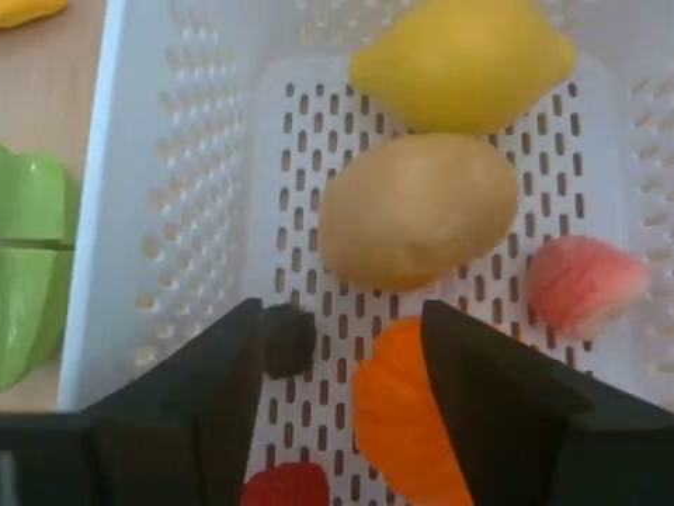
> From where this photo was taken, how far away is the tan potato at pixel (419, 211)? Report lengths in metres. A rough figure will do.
Depth: 0.13 m.
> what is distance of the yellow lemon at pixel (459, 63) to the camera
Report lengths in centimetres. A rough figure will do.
Maybe 13 cm.
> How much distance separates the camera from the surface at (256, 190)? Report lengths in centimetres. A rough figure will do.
Looks like 16 cm.
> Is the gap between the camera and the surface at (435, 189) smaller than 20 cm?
yes
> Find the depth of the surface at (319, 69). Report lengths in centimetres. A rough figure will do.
It's roughly 17 cm from the lens.
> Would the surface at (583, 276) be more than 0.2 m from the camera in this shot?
no
